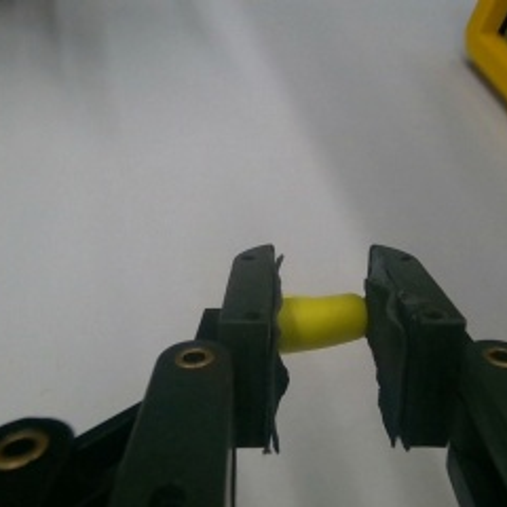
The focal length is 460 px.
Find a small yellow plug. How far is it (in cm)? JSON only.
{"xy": [322, 322], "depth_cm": 10.0}
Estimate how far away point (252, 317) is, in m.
0.08
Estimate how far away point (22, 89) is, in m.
0.24
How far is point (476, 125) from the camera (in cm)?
28.0
